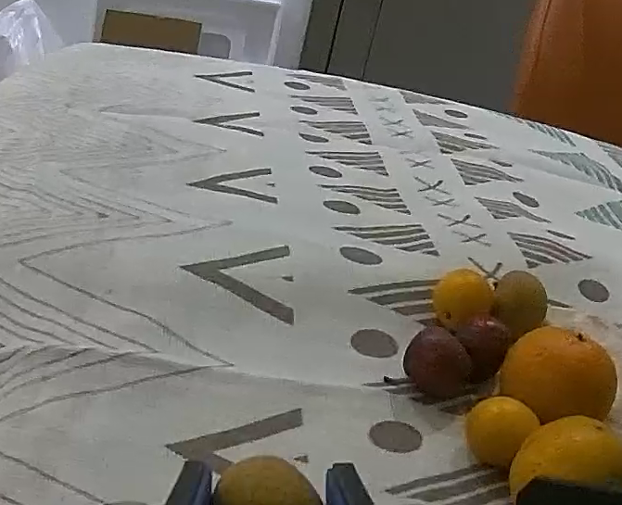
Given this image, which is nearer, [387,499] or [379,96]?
[387,499]

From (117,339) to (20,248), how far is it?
6.5 centimetres

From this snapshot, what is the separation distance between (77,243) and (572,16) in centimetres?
66.4

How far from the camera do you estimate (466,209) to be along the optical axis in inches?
14.35

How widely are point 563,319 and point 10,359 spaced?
21.7 cm

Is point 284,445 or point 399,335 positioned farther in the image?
point 399,335

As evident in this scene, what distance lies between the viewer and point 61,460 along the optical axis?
177 mm

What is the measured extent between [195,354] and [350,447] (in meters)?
0.060

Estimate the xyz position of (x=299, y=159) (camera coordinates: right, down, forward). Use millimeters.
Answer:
(-6, -51, 381)

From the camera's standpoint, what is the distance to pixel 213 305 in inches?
9.78

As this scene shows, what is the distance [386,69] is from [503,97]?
0.323 meters

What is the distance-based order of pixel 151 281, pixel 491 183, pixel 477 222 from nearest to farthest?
pixel 151 281
pixel 477 222
pixel 491 183

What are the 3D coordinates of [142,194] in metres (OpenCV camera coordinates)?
(-0.077, -0.028, 0.312)

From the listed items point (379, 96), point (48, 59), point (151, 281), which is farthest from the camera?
point (379, 96)

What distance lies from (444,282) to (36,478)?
169mm

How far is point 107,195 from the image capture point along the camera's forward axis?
0.305 meters

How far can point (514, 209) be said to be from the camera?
376 mm

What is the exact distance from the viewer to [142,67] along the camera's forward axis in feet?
1.539

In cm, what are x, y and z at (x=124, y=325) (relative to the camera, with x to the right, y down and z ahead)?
(-6.4, 2.5, 22.9)

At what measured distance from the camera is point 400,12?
1639 millimetres

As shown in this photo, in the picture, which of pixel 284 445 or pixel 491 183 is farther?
pixel 491 183

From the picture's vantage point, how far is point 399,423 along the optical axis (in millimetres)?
224

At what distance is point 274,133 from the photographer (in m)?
0.404
